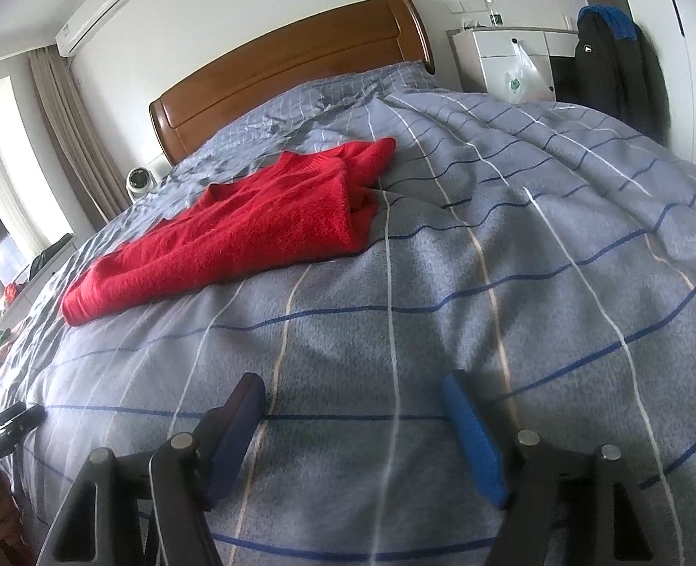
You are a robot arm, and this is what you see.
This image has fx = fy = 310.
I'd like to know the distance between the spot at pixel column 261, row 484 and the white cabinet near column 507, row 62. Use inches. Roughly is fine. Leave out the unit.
65

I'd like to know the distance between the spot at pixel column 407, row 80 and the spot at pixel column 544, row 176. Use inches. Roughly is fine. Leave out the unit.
48

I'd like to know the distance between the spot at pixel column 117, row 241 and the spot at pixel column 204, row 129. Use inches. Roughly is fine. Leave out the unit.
54

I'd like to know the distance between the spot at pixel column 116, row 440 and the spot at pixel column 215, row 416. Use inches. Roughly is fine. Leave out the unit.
4

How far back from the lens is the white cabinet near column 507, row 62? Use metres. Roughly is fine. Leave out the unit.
1.04

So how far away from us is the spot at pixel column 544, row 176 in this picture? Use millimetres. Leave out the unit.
171

